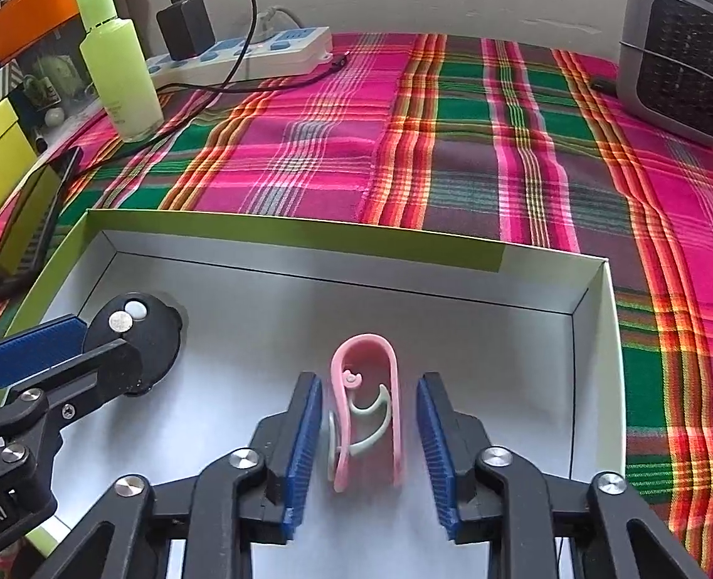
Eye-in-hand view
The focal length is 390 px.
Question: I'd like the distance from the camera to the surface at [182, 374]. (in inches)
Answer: Depth: 5.7 in.

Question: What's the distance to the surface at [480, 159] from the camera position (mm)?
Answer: Roughly 202 mm from the viewpoint.

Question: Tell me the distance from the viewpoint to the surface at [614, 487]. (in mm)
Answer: Estimated at 60 mm.

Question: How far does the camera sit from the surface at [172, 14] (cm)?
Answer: Depth: 28.8 cm.

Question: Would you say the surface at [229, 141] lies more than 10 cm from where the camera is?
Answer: Yes

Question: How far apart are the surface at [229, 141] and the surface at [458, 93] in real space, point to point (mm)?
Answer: They're about 171 mm apart.

